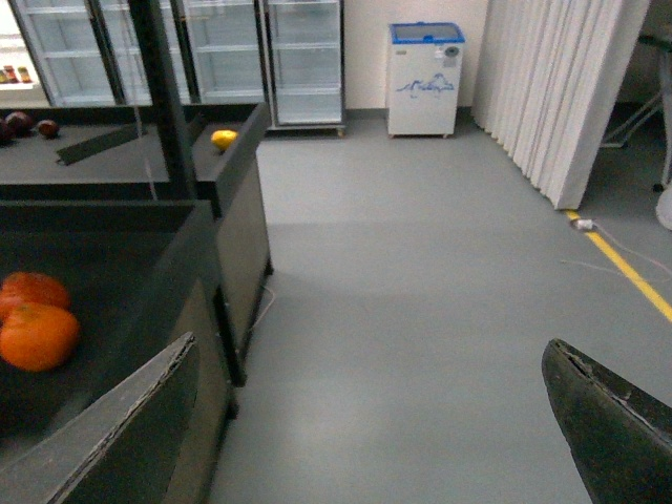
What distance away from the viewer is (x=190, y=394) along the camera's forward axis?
0.310ft

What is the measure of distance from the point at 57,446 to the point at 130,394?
0.54 inches

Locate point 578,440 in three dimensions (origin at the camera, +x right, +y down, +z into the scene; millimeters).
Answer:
(51, 39, 87)

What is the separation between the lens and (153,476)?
0.080m

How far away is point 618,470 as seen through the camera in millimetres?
77

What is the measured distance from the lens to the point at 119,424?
69 mm

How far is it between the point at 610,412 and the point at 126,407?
0.290 ft

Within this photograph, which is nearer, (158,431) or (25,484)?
(25,484)

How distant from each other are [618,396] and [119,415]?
9.0cm

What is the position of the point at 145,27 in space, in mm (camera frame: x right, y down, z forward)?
(-334, -401, 723)

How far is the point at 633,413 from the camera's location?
0.240 ft

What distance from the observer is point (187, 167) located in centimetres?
86.0

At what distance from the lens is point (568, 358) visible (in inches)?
3.56

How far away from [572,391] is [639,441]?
0.017 m

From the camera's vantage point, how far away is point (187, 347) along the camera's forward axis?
92mm

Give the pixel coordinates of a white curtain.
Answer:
(557,85)
